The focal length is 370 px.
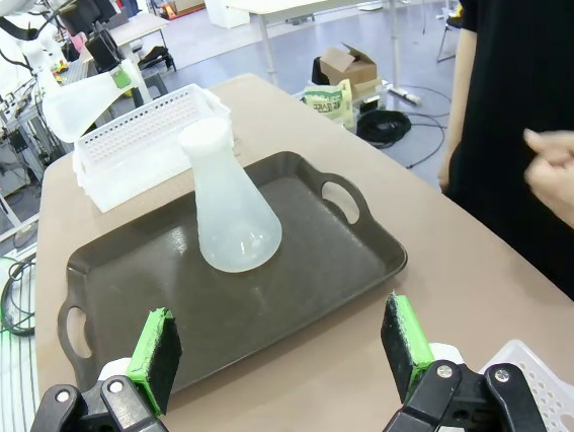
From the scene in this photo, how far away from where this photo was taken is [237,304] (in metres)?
0.409

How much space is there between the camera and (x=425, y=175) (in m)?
1.838

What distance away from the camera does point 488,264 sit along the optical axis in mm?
388

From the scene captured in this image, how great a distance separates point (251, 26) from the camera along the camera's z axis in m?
4.679

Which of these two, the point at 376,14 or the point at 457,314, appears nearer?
the point at 457,314

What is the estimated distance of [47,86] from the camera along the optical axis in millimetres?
1882

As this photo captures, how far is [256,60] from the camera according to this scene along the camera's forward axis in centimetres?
356.1

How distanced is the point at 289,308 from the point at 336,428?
0.142 m

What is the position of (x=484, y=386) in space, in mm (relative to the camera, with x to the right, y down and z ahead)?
(55, 47, 84)

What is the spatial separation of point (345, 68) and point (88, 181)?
190.7 centimetres

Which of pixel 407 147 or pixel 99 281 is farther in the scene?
pixel 407 147

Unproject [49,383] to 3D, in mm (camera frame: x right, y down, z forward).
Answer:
(-297, 208, 358)

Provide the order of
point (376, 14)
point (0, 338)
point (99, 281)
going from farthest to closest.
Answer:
point (376, 14) > point (0, 338) > point (99, 281)

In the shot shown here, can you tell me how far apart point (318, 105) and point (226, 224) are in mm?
1729

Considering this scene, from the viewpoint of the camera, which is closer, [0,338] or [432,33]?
[0,338]

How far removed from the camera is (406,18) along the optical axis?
4032 mm

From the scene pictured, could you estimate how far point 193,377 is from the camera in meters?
0.349

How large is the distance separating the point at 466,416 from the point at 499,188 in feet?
1.470

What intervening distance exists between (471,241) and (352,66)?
195.9cm

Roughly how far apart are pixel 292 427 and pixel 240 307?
0.150 meters

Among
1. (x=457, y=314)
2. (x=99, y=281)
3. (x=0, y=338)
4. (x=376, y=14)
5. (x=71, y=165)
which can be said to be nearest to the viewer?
(x=457, y=314)

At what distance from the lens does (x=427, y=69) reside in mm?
2805

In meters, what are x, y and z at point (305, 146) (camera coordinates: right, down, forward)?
(0.031, -0.118, 0.622)
